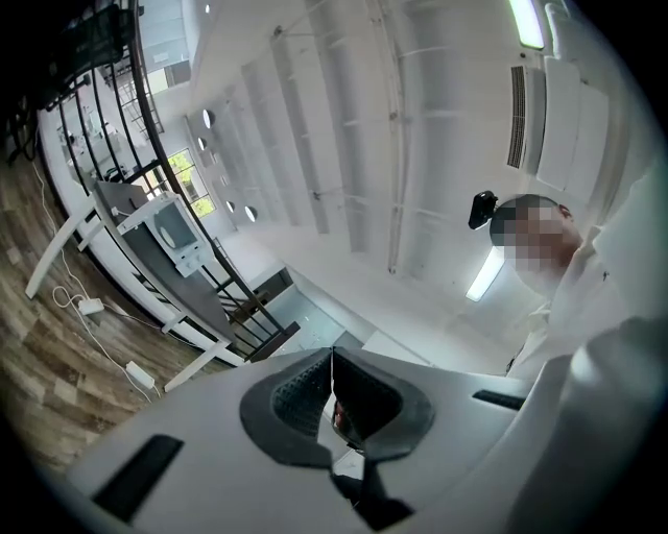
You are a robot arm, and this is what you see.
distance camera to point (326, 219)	473.2 cm
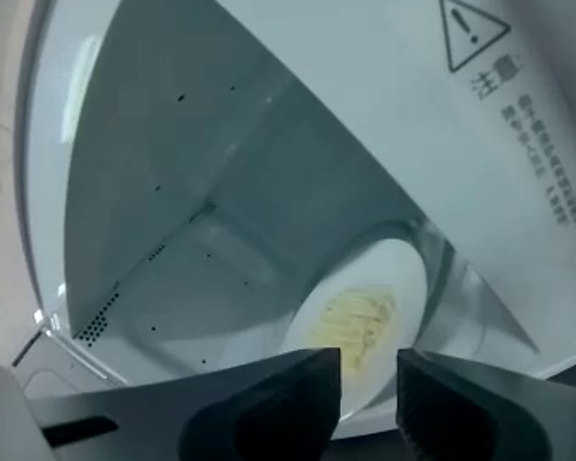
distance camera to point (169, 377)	25.2 cm
